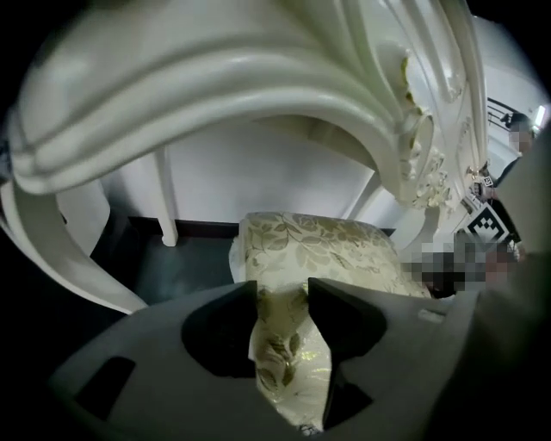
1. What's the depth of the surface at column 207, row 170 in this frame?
Close to 0.398 m.
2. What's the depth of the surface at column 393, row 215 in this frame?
Close to 0.945 m.
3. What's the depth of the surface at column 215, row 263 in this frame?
Close to 0.502 m.
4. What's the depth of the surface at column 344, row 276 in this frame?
Close to 0.120 m.
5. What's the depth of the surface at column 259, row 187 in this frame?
Close to 0.498 m.
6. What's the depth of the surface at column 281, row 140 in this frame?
Close to 0.399 m.
